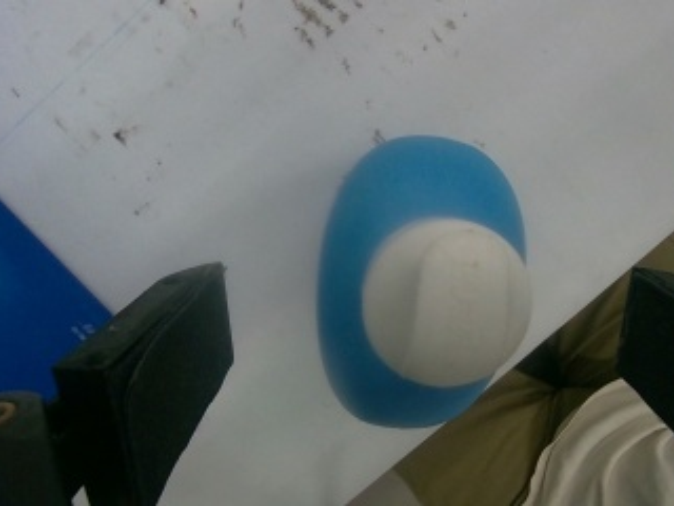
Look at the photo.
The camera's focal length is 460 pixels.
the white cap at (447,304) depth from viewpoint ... 76 mm
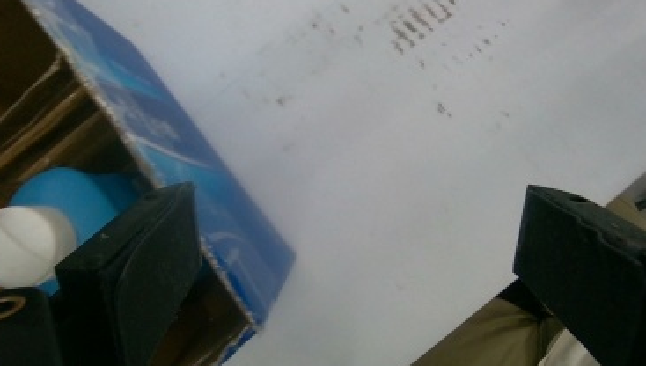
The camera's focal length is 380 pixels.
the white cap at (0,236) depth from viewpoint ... 141 mm
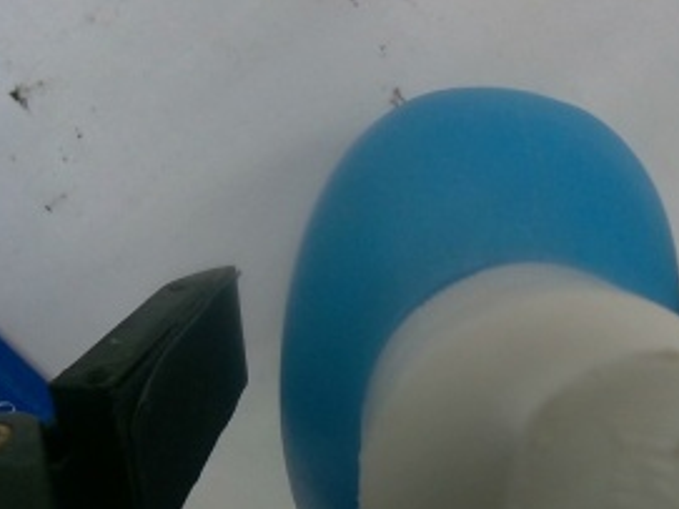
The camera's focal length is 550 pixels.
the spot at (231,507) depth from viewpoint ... 249 mm
